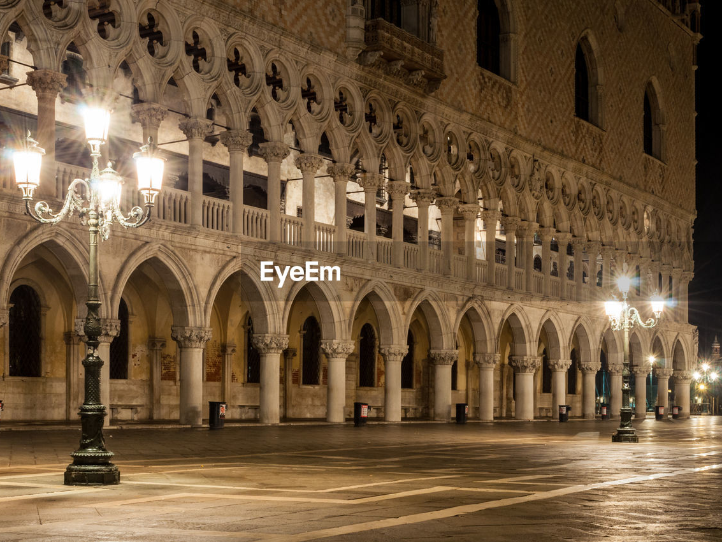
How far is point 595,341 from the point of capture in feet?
132

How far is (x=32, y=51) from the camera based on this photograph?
20044 mm

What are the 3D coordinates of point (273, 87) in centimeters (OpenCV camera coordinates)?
(-209, -439, 2625)

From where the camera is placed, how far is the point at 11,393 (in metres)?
24.0

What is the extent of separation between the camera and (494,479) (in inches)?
487

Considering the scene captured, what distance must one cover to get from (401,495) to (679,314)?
1565 inches

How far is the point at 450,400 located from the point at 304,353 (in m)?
5.39

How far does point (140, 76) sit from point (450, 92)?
39.0 ft

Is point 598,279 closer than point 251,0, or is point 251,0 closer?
point 251,0

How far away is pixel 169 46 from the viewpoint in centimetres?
2270

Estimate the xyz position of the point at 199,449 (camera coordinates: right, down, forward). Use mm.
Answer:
(-2446, 2702, 16614)

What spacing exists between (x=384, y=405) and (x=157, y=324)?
8748 mm

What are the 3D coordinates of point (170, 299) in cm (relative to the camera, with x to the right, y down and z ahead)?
(-402, 60, 2309)

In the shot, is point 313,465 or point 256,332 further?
point 256,332

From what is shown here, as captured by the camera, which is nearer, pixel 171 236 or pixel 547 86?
pixel 171 236

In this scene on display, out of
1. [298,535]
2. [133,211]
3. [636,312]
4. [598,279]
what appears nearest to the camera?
[298,535]

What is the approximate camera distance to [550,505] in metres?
9.79

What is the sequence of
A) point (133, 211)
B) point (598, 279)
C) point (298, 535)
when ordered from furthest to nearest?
point (598, 279) > point (133, 211) > point (298, 535)

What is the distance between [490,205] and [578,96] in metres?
9.04

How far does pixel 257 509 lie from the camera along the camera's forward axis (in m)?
9.20

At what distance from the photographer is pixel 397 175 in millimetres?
29607

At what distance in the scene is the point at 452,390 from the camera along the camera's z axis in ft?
128

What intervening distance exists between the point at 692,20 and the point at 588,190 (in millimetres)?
15710
